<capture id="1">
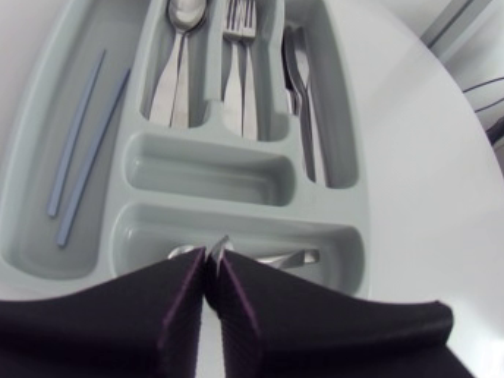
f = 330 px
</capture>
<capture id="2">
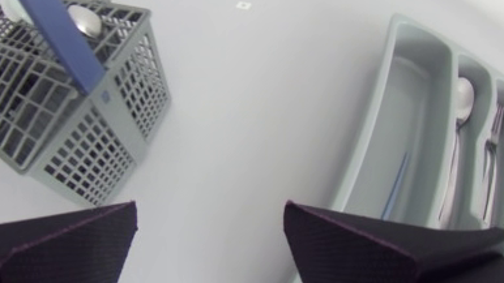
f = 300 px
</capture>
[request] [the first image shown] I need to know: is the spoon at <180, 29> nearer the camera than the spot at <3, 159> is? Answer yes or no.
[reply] no
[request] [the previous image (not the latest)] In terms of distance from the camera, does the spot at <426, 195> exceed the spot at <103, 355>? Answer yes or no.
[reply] yes
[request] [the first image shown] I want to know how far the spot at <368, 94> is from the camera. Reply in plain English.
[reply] Its depth is about 39.3 centimetres.
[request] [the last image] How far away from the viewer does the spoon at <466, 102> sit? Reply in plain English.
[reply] It's about 29.0 centimetres away.
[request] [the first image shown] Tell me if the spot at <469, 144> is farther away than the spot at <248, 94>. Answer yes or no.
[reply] yes
